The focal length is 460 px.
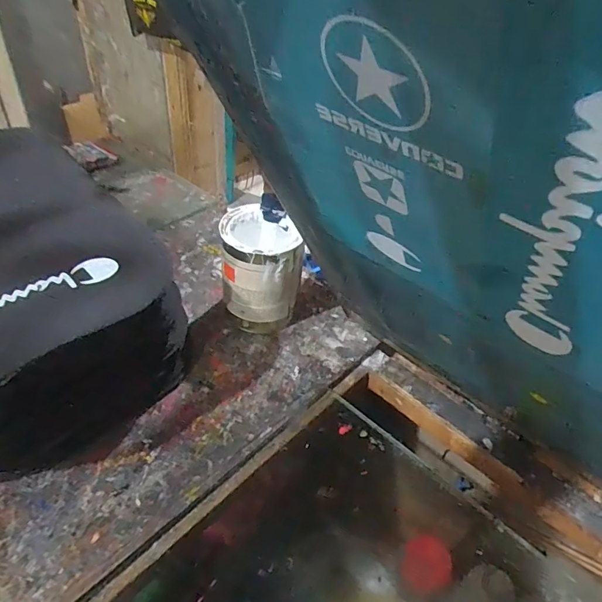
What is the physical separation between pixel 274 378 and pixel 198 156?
564 millimetres

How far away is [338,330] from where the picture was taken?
65.3cm

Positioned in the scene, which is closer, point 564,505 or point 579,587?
point 564,505

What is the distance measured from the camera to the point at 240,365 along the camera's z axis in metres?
0.60

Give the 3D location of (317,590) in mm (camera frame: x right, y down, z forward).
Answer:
(32, 552, 878)

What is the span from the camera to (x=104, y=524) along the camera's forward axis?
440 mm

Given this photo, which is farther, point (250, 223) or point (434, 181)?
point (250, 223)

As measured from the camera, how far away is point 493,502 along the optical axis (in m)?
0.75

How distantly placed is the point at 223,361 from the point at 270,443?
13.1 cm

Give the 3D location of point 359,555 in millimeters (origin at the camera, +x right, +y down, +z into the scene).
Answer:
(115, 498, 900)

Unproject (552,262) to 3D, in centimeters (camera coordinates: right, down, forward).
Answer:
(10.3, -1.6, 18.8)

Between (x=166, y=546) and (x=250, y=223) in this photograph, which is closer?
(x=166, y=546)

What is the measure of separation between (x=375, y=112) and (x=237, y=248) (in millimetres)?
381

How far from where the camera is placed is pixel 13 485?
0.45 m

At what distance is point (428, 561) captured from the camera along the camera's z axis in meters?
0.91

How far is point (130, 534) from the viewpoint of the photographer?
0.43 m

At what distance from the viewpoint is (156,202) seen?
851mm

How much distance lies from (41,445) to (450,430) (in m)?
0.45

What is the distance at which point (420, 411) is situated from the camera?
58.4 centimetres

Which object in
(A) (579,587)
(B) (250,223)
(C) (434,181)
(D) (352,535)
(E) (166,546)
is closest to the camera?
(C) (434,181)

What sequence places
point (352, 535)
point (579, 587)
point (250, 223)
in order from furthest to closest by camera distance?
point (352, 535), point (579, 587), point (250, 223)

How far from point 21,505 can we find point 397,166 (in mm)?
472

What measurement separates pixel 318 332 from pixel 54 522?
0.37 metres
